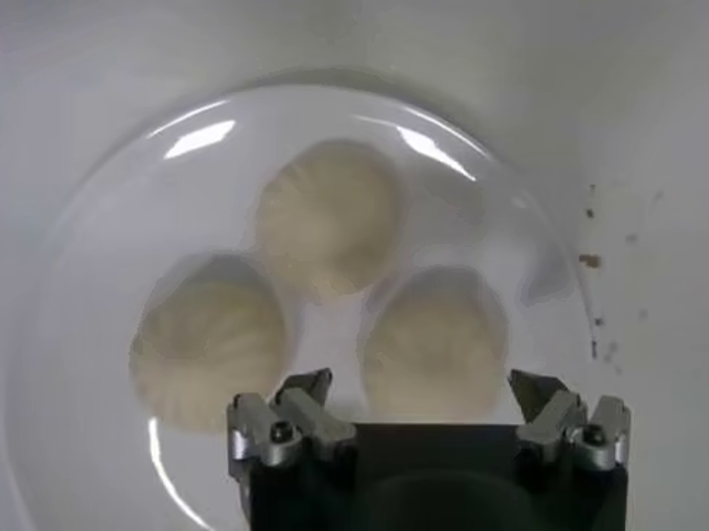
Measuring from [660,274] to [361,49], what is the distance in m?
0.227

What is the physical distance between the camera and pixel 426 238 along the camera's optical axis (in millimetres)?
269

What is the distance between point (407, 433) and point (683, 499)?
227 mm

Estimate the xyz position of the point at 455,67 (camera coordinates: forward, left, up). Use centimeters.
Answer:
(28.1, -6.1, 12.0)

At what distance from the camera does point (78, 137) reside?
28.7 centimetres

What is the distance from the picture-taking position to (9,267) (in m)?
0.285

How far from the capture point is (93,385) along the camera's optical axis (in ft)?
0.878

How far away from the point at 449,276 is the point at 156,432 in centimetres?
18.4

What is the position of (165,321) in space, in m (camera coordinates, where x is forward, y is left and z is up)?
(0.271, 0.103, -0.031)

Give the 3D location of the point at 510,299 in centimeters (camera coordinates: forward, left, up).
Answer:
(26.3, -8.9, -1.9)

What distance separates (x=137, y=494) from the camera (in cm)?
26.6

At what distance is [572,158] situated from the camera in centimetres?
27.7

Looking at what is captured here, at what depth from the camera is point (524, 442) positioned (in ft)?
0.477

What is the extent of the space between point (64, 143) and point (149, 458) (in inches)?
7.27

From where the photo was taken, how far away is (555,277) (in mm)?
260

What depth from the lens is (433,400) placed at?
0.879 ft

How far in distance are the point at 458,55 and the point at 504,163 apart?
0.072 meters

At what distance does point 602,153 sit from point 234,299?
23.5cm
